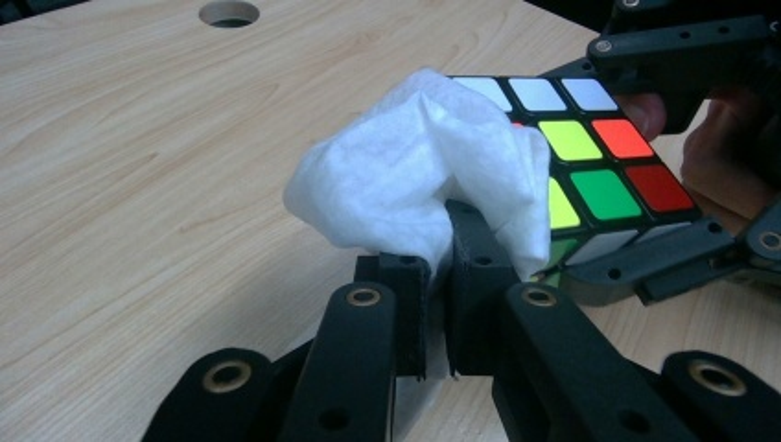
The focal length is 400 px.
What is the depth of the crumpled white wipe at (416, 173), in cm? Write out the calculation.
Real span ≈ 5.5 cm
Edges: (335, 134), (550, 237)
Apparent span = √((550 − 335)² + (237 − 134)²) = 238 px
Depth = focal length × real span ÷ apparent span = 400 × 5.5 ÷ 238 = 9.2 cm
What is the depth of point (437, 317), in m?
0.092
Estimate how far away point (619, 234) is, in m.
0.120
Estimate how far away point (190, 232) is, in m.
0.206
